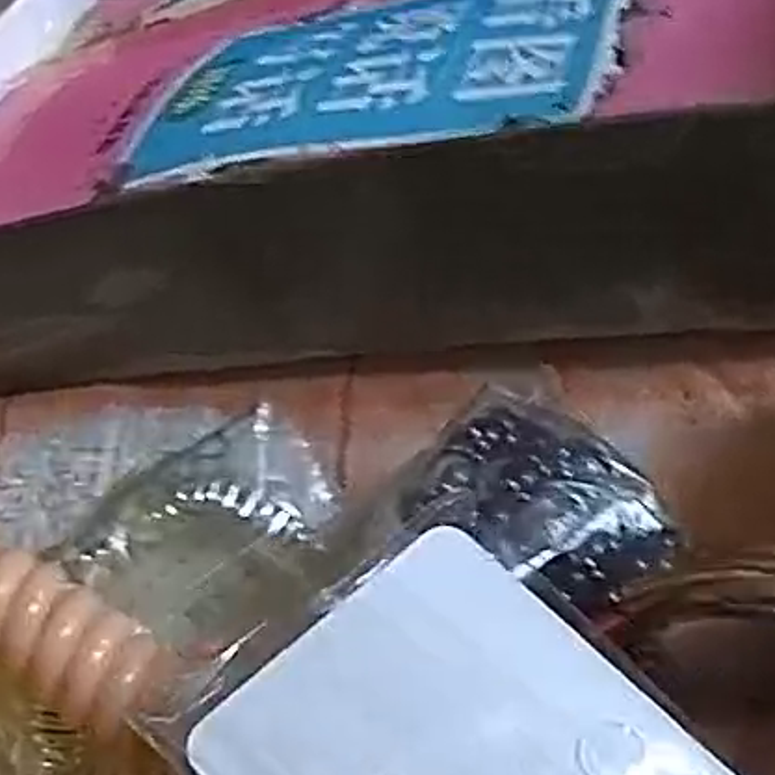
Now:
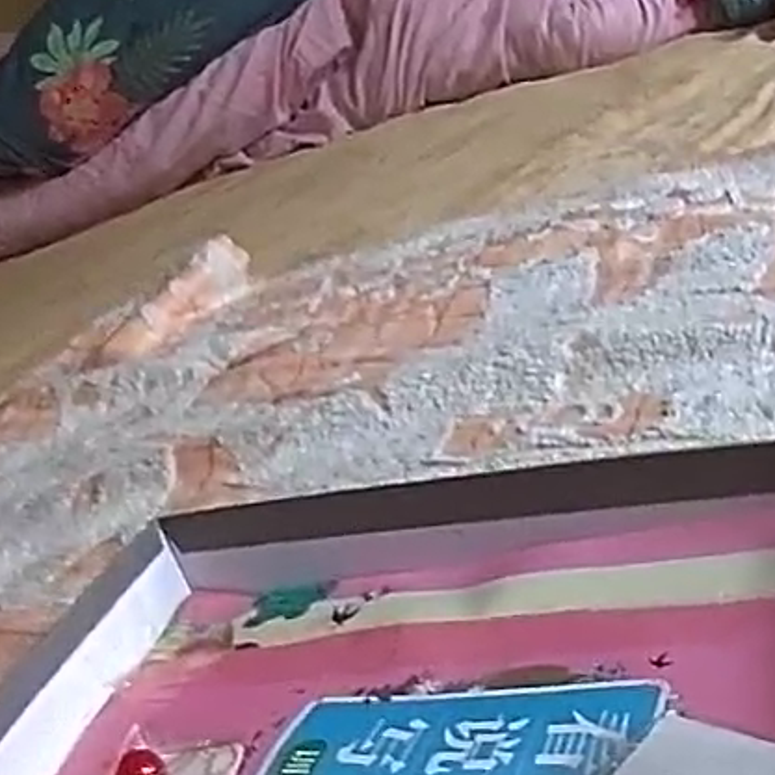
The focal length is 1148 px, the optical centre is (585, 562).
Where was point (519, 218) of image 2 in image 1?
out of view
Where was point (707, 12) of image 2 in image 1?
out of view
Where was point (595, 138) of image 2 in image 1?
out of view
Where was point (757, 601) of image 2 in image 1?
out of view
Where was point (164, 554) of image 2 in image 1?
out of view
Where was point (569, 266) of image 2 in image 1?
out of view
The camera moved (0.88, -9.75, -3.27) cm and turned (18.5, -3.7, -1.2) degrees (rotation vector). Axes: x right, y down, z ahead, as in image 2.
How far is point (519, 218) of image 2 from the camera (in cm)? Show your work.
In image 1: out of view, so can't triangulate
Depth ≈ 82.4 cm
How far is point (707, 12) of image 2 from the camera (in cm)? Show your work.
In image 1: out of view, so can't triangulate
Depth ≈ 143.3 cm
